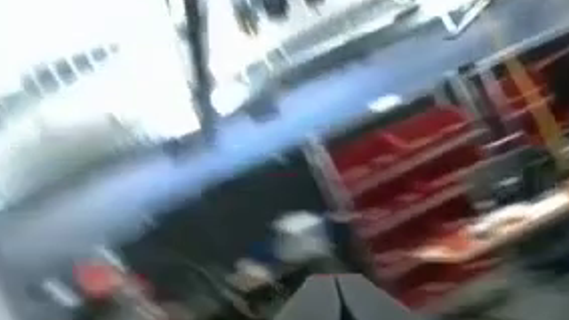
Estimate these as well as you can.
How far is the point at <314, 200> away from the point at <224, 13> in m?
1.39m
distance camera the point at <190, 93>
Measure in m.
4.42m
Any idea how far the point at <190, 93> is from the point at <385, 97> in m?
1.32m
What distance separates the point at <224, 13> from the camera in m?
4.39m
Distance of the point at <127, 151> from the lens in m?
4.43m
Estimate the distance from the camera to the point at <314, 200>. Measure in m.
4.42m
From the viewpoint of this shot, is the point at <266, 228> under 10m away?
yes
